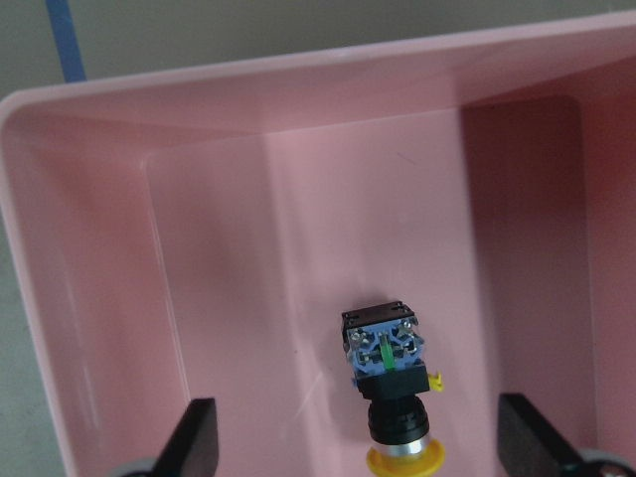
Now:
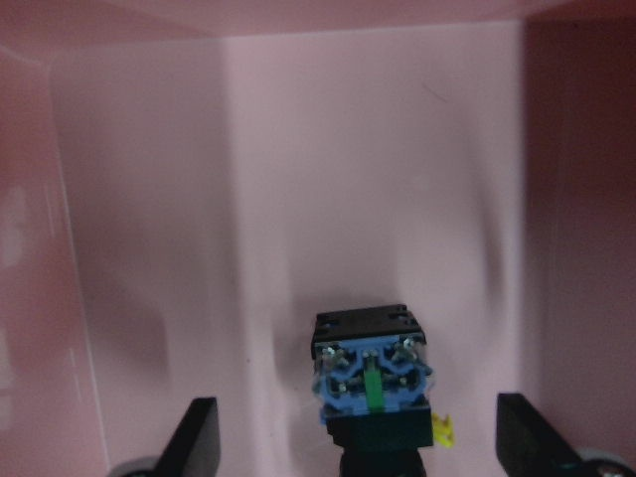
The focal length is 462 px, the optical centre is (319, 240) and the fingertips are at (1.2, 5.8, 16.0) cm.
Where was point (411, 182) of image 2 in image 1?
[396, 218]
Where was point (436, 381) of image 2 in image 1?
[427, 347]
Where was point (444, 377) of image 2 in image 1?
[432, 344]
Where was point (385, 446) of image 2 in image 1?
[398, 394]
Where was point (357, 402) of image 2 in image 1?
[377, 366]
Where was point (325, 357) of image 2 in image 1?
[354, 339]
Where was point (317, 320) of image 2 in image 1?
[343, 317]
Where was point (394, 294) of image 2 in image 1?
[392, 295]
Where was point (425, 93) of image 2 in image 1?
[400, 159]
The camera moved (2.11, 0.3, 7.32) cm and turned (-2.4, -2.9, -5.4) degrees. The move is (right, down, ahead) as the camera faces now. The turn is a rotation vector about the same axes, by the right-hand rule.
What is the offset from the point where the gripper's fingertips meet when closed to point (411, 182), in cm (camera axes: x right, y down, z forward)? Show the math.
Match in image 1: (396, 218)
Lens distortion: small
Without the rotation = (396, 218) rotated by (2.4, 2.9, 5.4) degrees = (423, 207)
Parallax in y = 207 - 182 = 25 px
Pixels from centre = 207 - 240 = -33 px
Depth = (focal length · move down - pixels from centre · move ahead) / parallax = (462 · 0.3 - (-33) · 7.32) / 25 = (138.6 - (-241.56)) / 25 = 380.16 / 25 = 15.2 cm
Right of the camera = (x - centre x) · depth / focal length = (411 - 319) · 15.2 / 462 = 3.0 cm
Down from the camera = (y - centre y) · depth / focal length = (182 - 240) · 15.2 / 462 = -1.9 cm
Offset = (right, down, depth) - fingertips = (3.0, -1.9, 15.2) - (1.2, 5.8, 16.0) = (1.8, -7.7, -0.8) cm
Between the fingers? no
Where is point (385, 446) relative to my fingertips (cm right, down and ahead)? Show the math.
Match in image 1: (398, 394)
Lens distortion: small
Without the rotation = (398, 394) rotated by (2.4, 2.9, 5.4) degrees = (407, 382)
Parallax in y = 382 - 446 = -64 px
Pixels from centre = 382 - 240 = 142 px
Depth = (focal length · move down - pixels from centre · move ahead) / parallax = (462 · 0.3 - 142 · 7.32) / (-64) = (138.6 - 1039.44) / (-64) = -900.84 / (-64) = 14.1 cm
Right of the camera = (x - centre x) · depth / focal length = (385 - 319) · 14.1 / 462 = 2.0 cm
Down from the camera = (y - centre y) · depth / focal length = (446 - 240) · 14.1 / 462 = 6.3 cm
Offset = (right, down, depth) - fingertips = (2.0, 6.3, 14.1) - (1.2, 5.8, 16.0) = (0.8, 0.5, -1.9) cm
Between the fingers? yes
